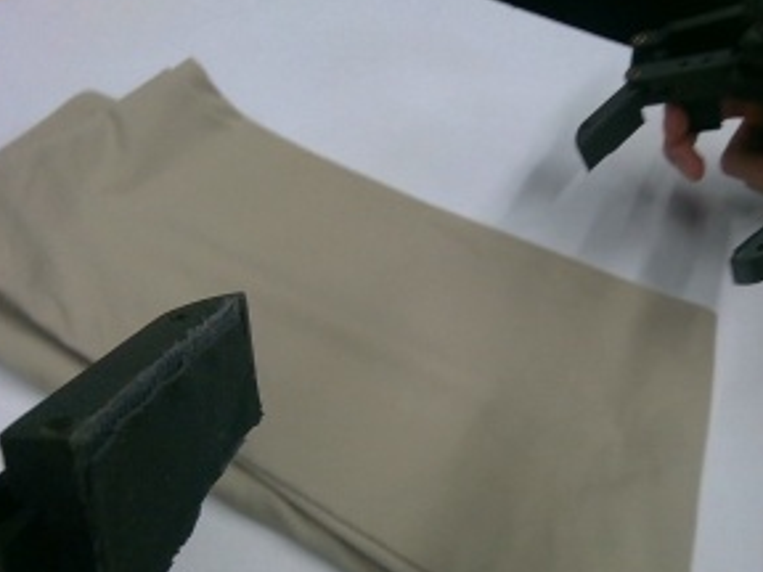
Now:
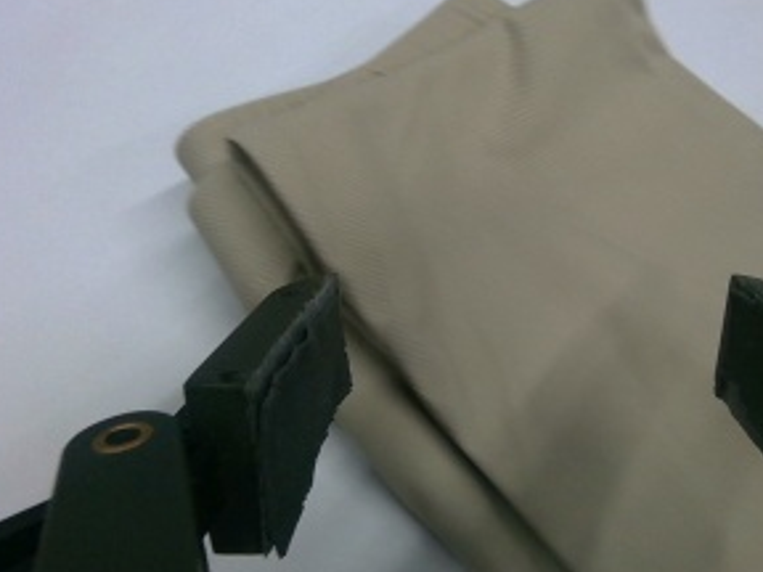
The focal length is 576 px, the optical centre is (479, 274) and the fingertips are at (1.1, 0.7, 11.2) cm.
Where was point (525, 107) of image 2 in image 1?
[129, 161]
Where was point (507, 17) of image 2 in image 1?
[109, 108]
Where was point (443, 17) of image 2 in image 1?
[62, 114]
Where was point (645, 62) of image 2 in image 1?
[223, 120]
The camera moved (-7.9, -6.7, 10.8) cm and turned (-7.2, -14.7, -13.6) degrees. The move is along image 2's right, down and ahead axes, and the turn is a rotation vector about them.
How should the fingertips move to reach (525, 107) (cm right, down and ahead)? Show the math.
Match in image 1: (129, 161)
Lens distortion: small
Corrected for the turn = (129, 161) rotated by (7.2, 14.7, 13.6) degrees = (338, 42)
Disparity in x = 338 − 525 = -187 px
Pixels from centre = 338 − 479 = -141 px
Depth = (focal length × move right − pixels from centre × move ahead) / disparity = (576 × (-7.9) − (-141) × 10.8) / (-187) = (-4550.4 − (-1522.8)) / (-187) = -3027.6 / (-187) = 16.2 cm
Right of the camera = (x − centre x) × depth / focal length = (525 − 479) × 16.2 / 576 = 1.3 cm
Down from the camera = (y − centre y) × depth / focal length = (107 − 274) × 16.2 / 576 = -4.7 cm
From the fingertips = (right, down, depth) − fingertips = (1.3, -4.7, 16.2) − (1.1, 0.7, 11.2) = (0.2, -5.4, 5.0) cm
Between the fingers? no
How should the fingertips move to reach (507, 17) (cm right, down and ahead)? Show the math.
Match in image 1: (109, 108)
Lens distortion: small
Corrected for the turn = (109, 108) rotated by (7.2, 14.7, 13.6) degrees = (330, -12)
Disparity in x = 330 − 507 = -177 px
Pixels from centre = 330 − 479 = -149 px
Depth = (focal length × move right − pixels from centre × move ahead) / disparity = (576 × (-7.9) − (-149) × 10.8) / (-177) = (-4550.4 − (-1609.2)) / (-177) = -2941.2 / (-177) = 16.6 cm
Right of the camera = (x − centre x) × depth / focal length = (507 − 479) × 16.6 / 576 = 0.8 cm
Down from the camera = (y − centre y) × depth / focal length = (17 − 274) × 16.6 / 576 = -7.4 cm
From the fingertips = (right, down, depth) − fingertips = (0.8, -7.4, 16.6) − (1.1, 0.7, 11.2) = (-0.3, -8.1, 5.4) cm
Between the fingers? no
